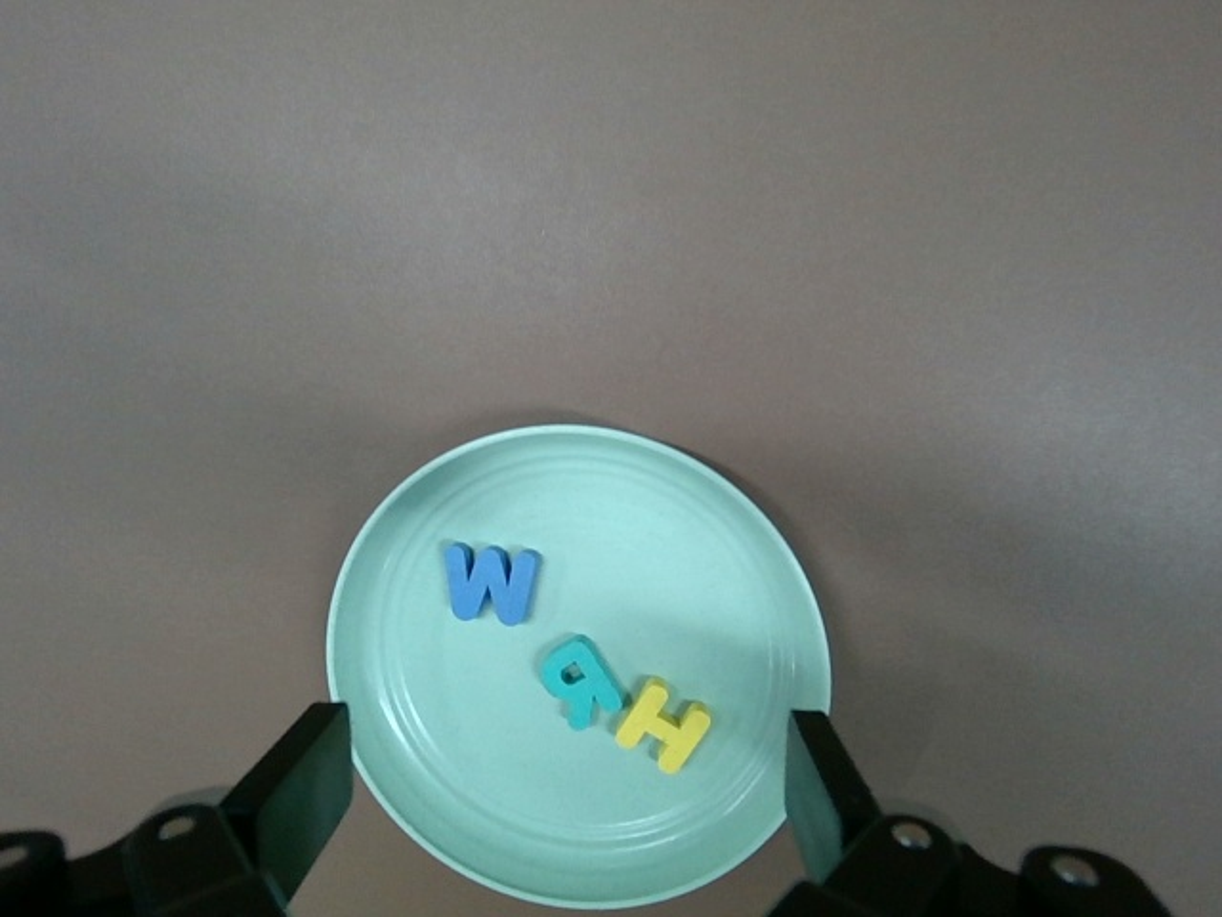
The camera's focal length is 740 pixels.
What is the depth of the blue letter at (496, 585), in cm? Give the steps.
Physical size ≈ 3.4 cm
Edge pixels: (450, 580), (532, 589)
Apparent size = √((532 − 450)² + (589 − 580)²) = 82 px
Depth = focal length × physical size / apparent size = 740 × 3.4 / 82 = 30.7 cm
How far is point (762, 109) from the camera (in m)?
0.27
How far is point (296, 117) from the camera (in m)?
0.29
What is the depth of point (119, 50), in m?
0.30
